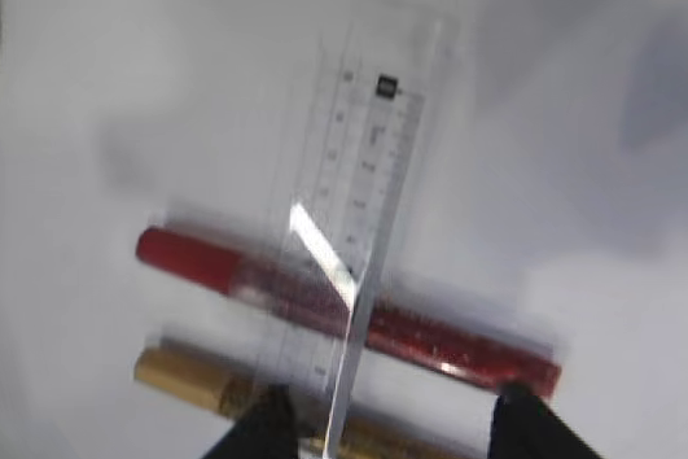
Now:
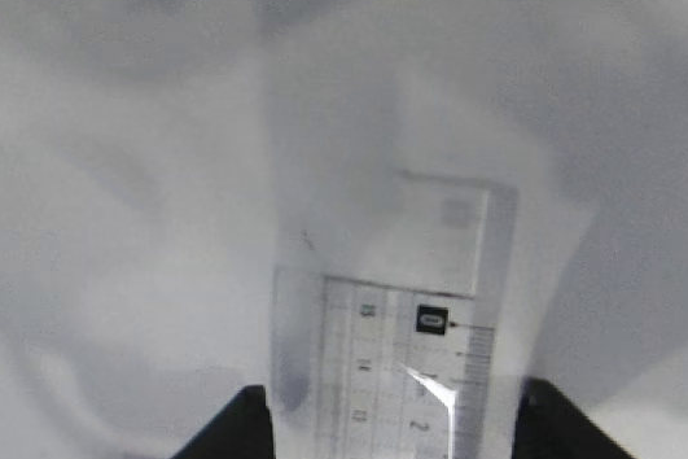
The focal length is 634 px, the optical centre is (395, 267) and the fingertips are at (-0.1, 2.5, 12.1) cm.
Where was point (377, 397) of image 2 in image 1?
[345, 140]
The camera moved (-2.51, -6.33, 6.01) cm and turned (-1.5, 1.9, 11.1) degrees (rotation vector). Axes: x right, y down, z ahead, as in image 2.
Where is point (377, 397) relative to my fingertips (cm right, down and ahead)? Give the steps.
In image 1: (345, 140)
Lens distortion: small
With the camera's turn undone = (345, 140) rotated by (1.5, -1.9, -11.1) degrees = (298, 136)
Parallax in y = 136 - 397 = -261 px
Pixels from centre = 136 - 267 = -131 px
Depth = (focal length * move down - pixels from centre * move ahead) / parallax = (634 * (-6.33) - (-131) * 6.01) / (-261) = (-4013.22 - (-787.31)) / (-261) = -3225.91 / (-261) = 12.4 cm
Right of the camera = (x - centre x) * depth / focal length = (377 - 395) * 12.4 / 634 = -0.4 cm
Down from the camera = (y - centre y) * depth / focal length = (397 - 267) * 12.4 / 634 = 2.5 cm
Offset = (right, down, depth) - fingertips = (-0.4, 2.5, 12.4) - (-0.1, 2.5, 12.1) = (-0.3, 0.0, 0.3) cm
Between the fingers? yes
